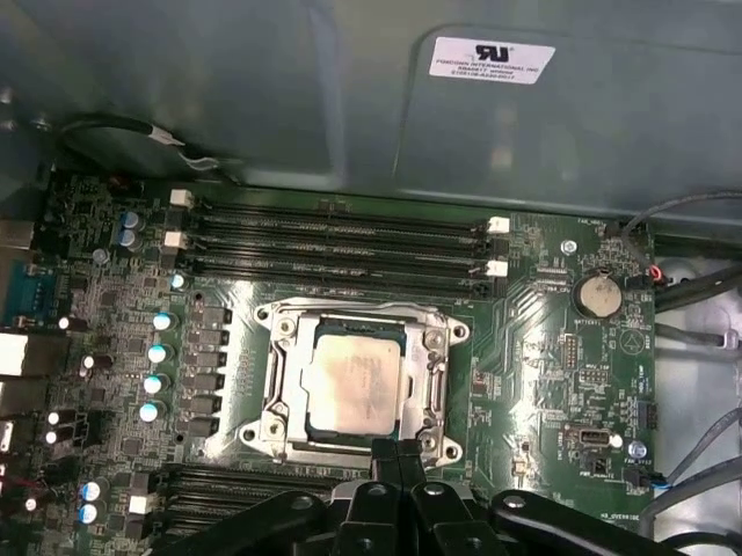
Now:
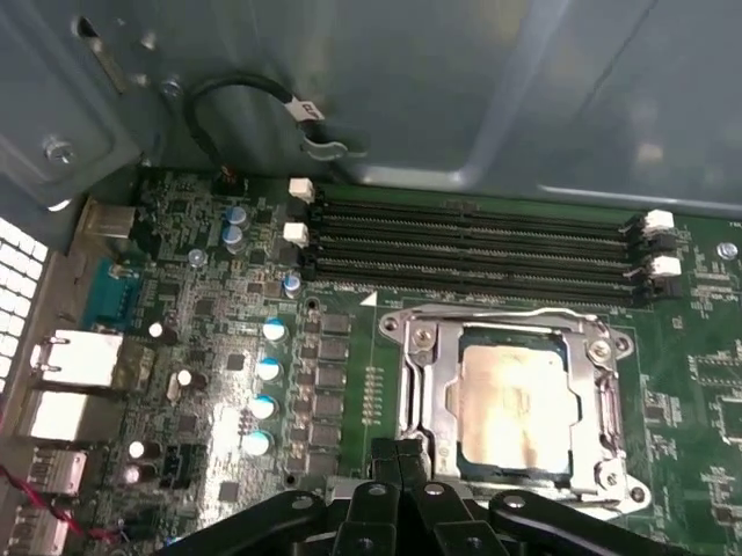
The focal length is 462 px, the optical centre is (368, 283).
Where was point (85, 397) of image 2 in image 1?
[3, 384]
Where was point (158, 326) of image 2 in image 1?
[65, 319]
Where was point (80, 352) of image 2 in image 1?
out of view
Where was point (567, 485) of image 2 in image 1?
hidden
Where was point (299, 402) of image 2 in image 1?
[186, 378]
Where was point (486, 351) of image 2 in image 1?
[337, 339]
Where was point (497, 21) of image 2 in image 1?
[293, 89]
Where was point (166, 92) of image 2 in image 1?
[38, 127]
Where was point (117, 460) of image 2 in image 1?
[44, 422]
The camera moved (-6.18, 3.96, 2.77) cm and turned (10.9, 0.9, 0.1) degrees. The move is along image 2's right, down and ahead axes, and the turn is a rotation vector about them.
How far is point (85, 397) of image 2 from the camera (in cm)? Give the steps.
Same point in image 1: (3, 384)
Lens distortion: small
Without the rotation = (3, 384) rotated by (-10.9, -0.9, -0.1) degrees = (-33, 484)
Disparity in x = -33 - 85 = -118 px
Pixels from centre = -33 - 368 = -401 px
Depth = (focal length · move right - pixels from centre · move ahead) / disparity = (462 · (-6.18) - (-401) · 2.77) / (-118) = (-2855.16 - (-1110.77)) / (-118) = -1744.39 / (-118) = 14.8 cm
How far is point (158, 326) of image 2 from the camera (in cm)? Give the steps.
Same point in image 1: (65, 319)
Lens distortion: small
Without the rotation = (65, 319) rotated by (-10.9, -0.9, -0.1) degrees = (44, 411)
Disparity in x = 44 - 158 = -114 px
Pixels from centre = 44 - 368 = -324 px
Depth = (focal length · move right - pixels from centre · move ahead) / disparity = (462 · (-6.18) - (-324) · 2.77) / (-114) = (-2855.16 - (-897.48)) / (-114) = -1957.68 / (-114) = 17.2 cm
